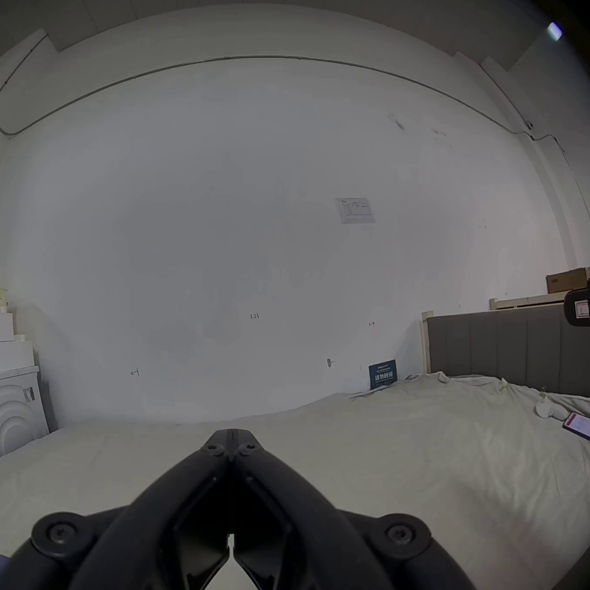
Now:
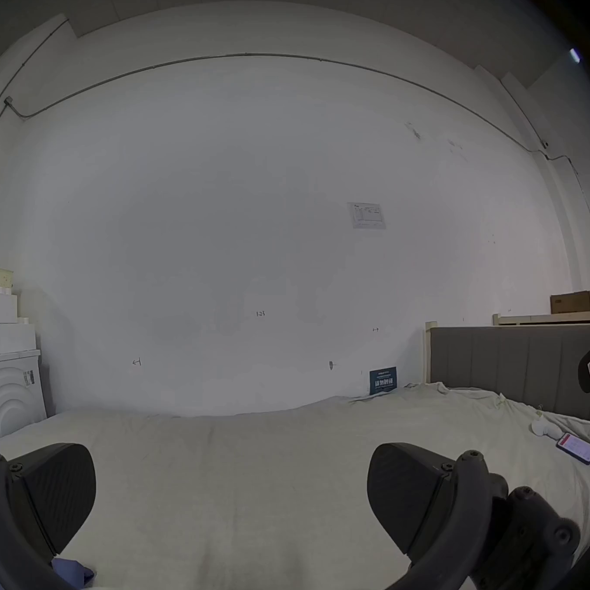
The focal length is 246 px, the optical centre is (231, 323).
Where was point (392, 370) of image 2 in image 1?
[392, 363]
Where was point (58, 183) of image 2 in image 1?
[47, 199]
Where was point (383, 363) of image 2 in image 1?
[381, 357]
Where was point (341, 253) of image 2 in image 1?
[331, 250]
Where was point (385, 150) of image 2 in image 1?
[369, 144]
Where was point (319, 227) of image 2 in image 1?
[308, 225]
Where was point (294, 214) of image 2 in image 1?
[282, 214]
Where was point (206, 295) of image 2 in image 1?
[199, 301]
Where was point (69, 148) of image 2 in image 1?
[55, 163]
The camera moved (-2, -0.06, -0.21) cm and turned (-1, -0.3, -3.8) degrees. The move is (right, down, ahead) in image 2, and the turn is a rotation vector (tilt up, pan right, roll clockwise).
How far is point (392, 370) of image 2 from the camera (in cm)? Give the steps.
Same point in image 1: (392, 363)
Lens distortion: too large to triangulate
Estimated depth ≈ 115.1 cm
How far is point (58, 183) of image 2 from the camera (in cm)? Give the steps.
Same point in image 1: (47, 199)
Lens distortion: too large to triangulate
Estimated depth ≈ 126.3 cm
